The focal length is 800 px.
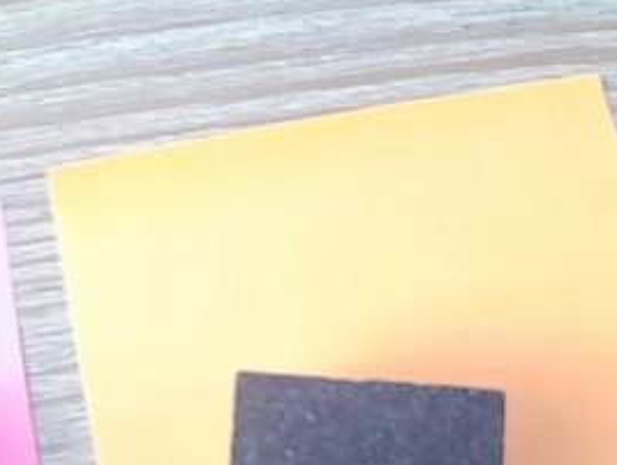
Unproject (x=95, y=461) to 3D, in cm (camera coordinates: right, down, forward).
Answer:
(-5.0, 5.4, 18.9)

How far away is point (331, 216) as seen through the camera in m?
0.206

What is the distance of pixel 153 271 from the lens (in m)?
0.201

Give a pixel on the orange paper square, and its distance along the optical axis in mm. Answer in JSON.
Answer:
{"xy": [382, 267], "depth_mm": 202}

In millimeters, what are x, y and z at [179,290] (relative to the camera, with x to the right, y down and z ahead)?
(-32, 14, 200)

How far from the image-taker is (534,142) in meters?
0.213

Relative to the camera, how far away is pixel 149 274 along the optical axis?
201 mm

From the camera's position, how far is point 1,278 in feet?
0.662

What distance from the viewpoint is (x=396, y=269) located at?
20.2 centimetres

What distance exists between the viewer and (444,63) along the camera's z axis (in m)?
0.222

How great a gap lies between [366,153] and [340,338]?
0.162 ft

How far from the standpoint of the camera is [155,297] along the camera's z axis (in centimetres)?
19.9

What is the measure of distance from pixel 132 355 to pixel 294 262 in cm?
4.5
